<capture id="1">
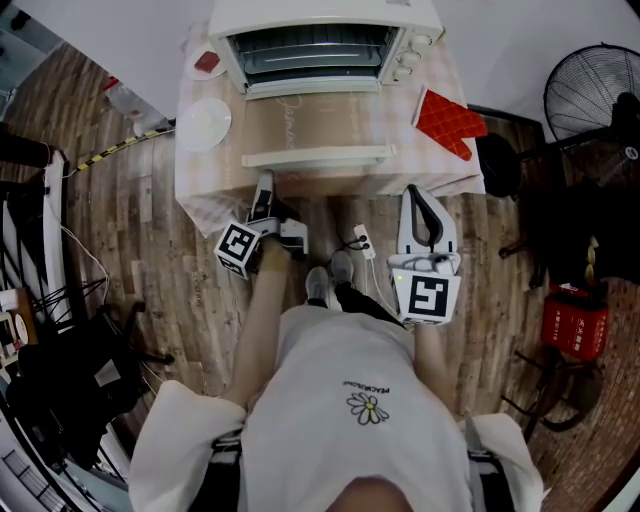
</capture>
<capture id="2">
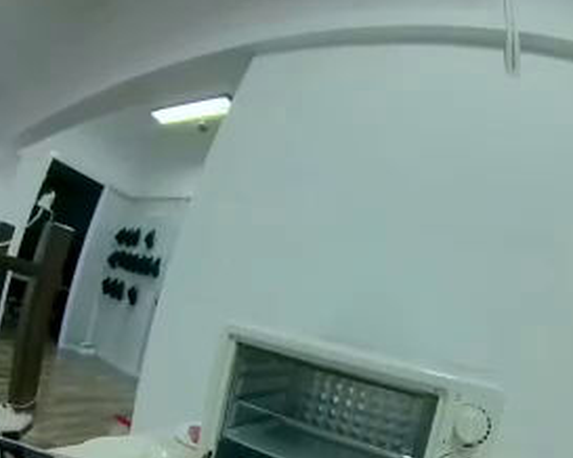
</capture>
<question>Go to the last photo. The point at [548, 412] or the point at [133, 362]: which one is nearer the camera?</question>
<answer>the point at [548, 412]</answer>
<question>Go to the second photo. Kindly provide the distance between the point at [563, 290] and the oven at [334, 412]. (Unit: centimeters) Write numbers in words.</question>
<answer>fifty-nine centimetres</answer>
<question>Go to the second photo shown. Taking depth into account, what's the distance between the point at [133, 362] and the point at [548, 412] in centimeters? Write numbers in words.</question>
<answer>three hundred ninety-six centimetres</answer>
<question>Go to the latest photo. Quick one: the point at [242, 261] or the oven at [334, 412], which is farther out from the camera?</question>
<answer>the point at [242, 261]</answer>
